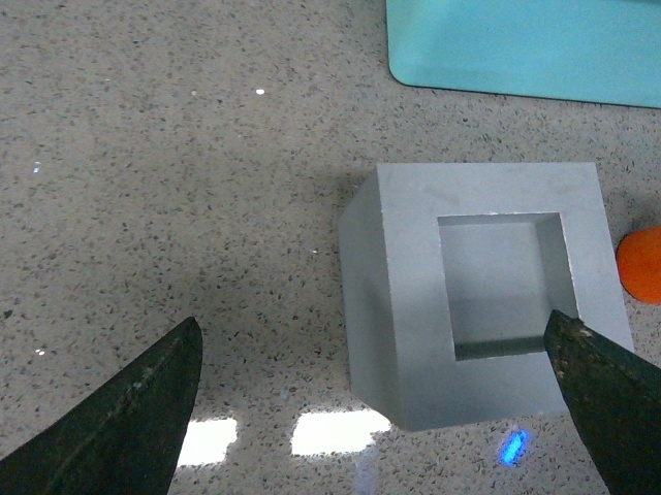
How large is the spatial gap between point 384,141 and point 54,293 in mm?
185

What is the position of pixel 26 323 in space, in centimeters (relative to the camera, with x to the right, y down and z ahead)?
(-13.9, 3.2, 18.7)

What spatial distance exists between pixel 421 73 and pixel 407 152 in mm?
43

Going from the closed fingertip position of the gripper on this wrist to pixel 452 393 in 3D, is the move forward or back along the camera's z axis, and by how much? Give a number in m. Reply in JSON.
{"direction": "forward", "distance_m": 0.030}

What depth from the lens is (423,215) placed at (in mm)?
143

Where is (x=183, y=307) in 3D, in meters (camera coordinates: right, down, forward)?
(-0.071, 0.026, 0.199)

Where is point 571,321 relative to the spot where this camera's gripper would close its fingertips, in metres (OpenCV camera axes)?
(0.045, -0.003, -0.008)

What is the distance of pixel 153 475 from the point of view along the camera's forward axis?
0.258 ft

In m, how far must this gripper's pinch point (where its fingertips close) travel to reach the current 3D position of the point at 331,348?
0.110

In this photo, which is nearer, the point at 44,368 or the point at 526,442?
the point at 44,368

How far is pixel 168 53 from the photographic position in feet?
0.732

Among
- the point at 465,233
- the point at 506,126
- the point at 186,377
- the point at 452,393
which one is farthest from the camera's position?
the point at 506,126

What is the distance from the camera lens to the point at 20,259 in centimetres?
19.1

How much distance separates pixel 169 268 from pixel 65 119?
9.4 centimetres

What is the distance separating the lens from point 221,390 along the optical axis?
195 millimetres

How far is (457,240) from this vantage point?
0.158 metres

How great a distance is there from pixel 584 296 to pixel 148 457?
14.7cm

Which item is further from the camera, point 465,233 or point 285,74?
point 285,74

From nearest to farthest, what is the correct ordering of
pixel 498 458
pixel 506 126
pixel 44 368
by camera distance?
pixel 44 368, pixel 498 458, pixel 506 126

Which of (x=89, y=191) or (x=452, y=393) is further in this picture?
(x=89, y=191)

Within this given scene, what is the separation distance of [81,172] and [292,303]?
124mm

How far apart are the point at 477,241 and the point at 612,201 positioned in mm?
153

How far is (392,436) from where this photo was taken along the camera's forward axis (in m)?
0.205

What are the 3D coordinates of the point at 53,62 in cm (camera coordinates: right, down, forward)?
(-14.4, -10.0, 21.2)

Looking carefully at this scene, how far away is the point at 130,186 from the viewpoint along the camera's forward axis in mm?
206

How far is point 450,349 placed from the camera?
135mm

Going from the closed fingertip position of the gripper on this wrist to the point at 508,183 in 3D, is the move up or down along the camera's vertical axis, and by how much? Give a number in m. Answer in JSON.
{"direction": "up", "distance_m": 0.044}
